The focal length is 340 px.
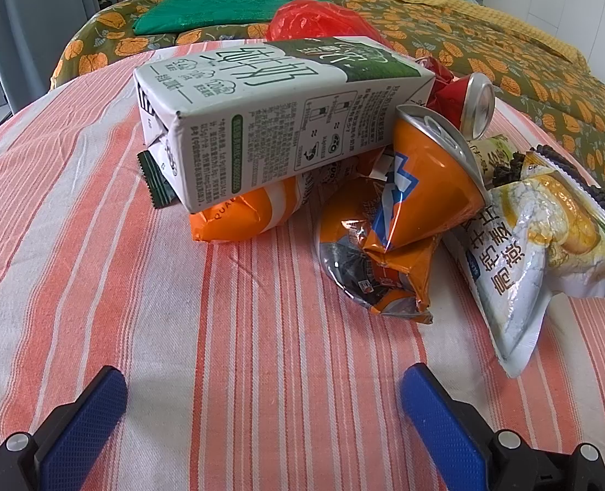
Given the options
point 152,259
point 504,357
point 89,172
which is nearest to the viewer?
point 504,357

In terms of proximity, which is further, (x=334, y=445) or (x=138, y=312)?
(x=138, y=312)

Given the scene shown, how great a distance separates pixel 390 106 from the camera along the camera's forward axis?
12.7 cm

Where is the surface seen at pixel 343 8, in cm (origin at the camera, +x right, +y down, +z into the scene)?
(2.7, -13.4, 15.4)

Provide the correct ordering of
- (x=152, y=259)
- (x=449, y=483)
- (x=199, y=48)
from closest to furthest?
(x=449, y=483) < (x=152, y=259) < (x=199, y=48)

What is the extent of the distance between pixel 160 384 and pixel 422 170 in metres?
0.116

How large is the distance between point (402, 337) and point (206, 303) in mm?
77

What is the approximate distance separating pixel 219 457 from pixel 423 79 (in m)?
0.164

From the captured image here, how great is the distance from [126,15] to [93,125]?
1.221ft

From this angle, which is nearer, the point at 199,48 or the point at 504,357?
the point at 504,357

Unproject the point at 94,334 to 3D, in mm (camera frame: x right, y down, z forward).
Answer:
(-80, 33, 109)

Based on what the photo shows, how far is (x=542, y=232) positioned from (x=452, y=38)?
54.1 centimetres

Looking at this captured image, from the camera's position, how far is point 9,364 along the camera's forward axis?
3.65 inches

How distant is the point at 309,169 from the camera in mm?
126

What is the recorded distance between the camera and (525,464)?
5.4 centimetres

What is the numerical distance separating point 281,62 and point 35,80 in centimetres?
167.9

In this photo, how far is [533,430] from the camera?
0.098 metres

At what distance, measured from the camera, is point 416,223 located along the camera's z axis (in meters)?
0.110

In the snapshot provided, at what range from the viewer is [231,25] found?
39.1cm

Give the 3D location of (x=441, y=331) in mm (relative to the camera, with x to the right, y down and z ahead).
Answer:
(57, 33, 126)

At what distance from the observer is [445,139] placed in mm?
118

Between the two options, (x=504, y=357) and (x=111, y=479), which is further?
(x=504, y=357)

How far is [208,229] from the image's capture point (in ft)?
0.430
